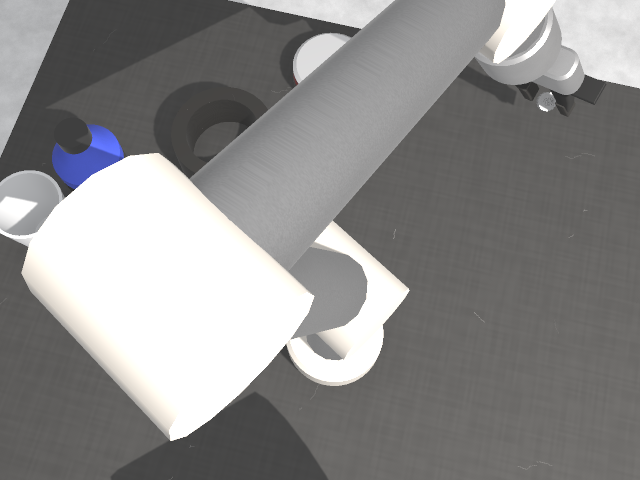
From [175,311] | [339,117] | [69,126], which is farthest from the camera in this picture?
[69,126]

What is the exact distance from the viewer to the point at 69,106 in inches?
31.66

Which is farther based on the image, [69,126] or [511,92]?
[511,92]

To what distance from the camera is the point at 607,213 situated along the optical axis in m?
0.764

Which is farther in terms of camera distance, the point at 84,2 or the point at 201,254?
the point at 84,2

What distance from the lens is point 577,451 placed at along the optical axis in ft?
2.242

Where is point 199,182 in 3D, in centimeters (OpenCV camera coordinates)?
(-4.6, -2.2, 27.5)

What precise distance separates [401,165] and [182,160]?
0.772ft

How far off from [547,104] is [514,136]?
7.9cm

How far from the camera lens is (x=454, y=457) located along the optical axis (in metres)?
0.681

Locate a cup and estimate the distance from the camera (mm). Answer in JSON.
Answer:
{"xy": [27, 203], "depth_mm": 722}

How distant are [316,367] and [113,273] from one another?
1.500ft

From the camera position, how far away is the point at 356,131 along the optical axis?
312mm

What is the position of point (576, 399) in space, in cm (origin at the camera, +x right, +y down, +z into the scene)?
(25.1, 15.6, 69.9)

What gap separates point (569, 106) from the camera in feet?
2.198

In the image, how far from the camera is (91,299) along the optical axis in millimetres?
237

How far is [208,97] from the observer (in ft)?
2.473

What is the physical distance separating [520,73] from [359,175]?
0.279m
